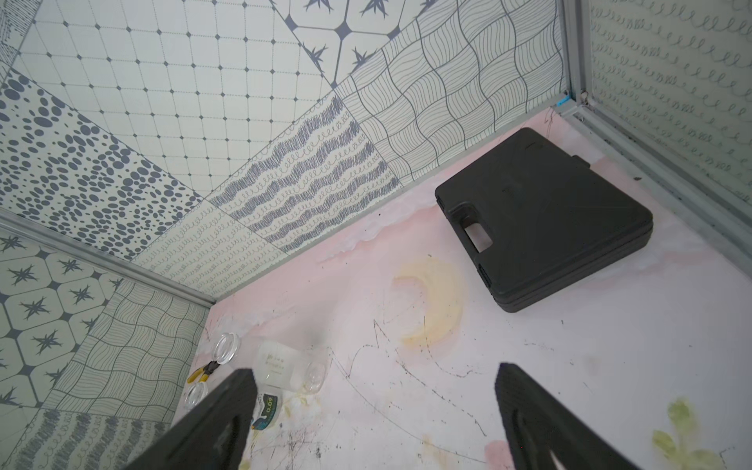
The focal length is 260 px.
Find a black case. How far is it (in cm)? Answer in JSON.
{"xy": [560, 221], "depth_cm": 33.3}
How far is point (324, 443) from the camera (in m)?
0.430
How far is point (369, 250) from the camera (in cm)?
60.7
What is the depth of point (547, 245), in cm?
32.7
